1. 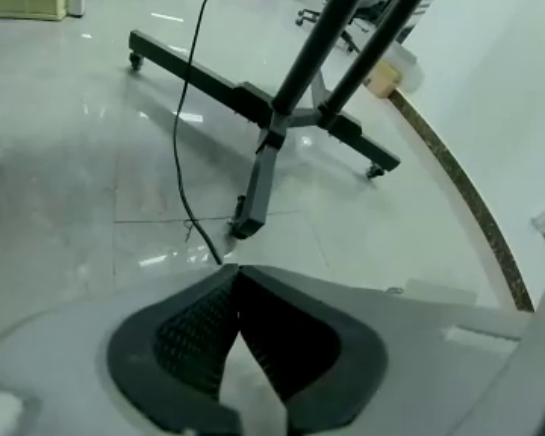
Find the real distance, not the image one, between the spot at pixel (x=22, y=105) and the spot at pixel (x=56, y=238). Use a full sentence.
Going straight from the spot at pixel (x=22, y=105) to the spot at pixel (x=56, y=238) covers 322mm.
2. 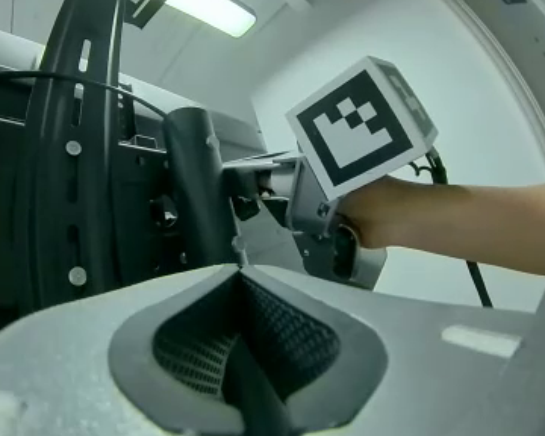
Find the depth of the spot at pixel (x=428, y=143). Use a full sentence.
Seen from the camera, the spot at pixel (x=428, y=143) lies at a depth of 109mm.
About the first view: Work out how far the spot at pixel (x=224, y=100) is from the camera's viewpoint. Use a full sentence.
The camera is separated from the spot at pixel (x=224, y=100) by 455mm.
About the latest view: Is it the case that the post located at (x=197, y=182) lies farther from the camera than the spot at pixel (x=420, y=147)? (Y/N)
Y.
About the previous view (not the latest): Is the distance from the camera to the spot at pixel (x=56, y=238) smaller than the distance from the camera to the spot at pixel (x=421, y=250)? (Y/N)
Y.
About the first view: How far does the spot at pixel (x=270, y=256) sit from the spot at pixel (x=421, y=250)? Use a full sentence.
The spot at pixel (x=421, y=250) and the spot at pixel (x=270, y=256) are 554mm apart.
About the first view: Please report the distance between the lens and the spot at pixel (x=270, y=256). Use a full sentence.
The depth of the spot at pixel (x=270, y=256) is 441mm.
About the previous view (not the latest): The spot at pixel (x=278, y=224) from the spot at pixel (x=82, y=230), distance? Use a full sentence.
distance from the spot at pixel (x=278, y=224) to the spot at pixel (x=82, y=230) is roughly 357mm
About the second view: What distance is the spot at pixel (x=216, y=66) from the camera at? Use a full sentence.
The depth at the spot at pixel (x=216, y=66) is 1678mm.
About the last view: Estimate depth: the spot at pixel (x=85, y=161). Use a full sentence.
Relative to the camera, the spot at pixel (x=85, y=161) sits at a depth of 125mm.
